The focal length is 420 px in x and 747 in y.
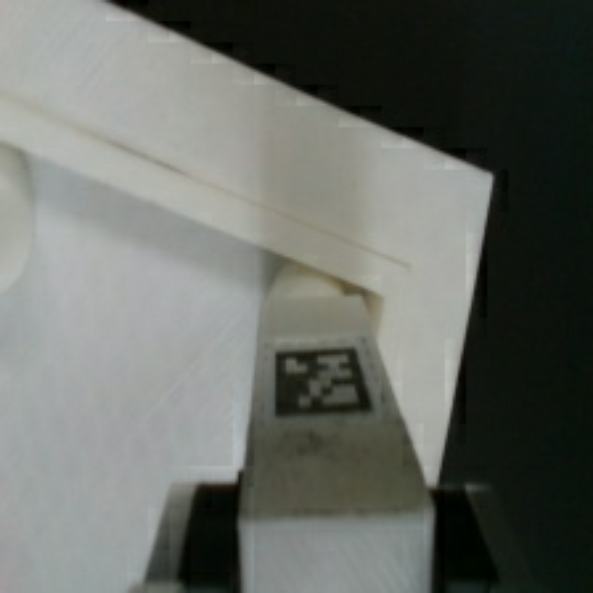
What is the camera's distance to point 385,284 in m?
0.129

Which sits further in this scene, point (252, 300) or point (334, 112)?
point (252, 300)

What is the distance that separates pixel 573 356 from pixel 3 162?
0.208 meters

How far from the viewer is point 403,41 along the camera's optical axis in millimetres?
144

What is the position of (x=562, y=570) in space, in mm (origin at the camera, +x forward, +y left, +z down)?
(177, -111, 66)

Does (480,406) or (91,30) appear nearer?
(91,30)

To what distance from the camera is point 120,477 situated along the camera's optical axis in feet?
0.532

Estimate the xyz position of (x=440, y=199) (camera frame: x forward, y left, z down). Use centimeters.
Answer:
(12.6, -4.2, -1.6)

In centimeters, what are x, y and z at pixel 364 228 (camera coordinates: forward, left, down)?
(12.6, -1.9, -1.1)

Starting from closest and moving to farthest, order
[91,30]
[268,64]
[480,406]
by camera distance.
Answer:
[91,30], [268,64], [480,406]

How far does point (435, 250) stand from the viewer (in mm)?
128

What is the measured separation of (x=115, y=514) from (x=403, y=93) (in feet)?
0.463

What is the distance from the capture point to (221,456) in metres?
0.162

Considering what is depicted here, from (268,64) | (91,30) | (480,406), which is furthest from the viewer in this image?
(480,406)

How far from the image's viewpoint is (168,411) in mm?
159

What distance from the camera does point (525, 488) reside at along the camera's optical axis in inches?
6.73

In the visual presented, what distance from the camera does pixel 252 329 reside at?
15.5 centimetres

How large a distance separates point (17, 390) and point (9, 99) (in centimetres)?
6.8

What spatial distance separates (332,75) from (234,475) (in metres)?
0.092

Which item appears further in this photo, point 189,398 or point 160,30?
point 189,398

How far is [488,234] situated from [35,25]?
0.151 m

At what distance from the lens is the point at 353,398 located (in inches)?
3.13
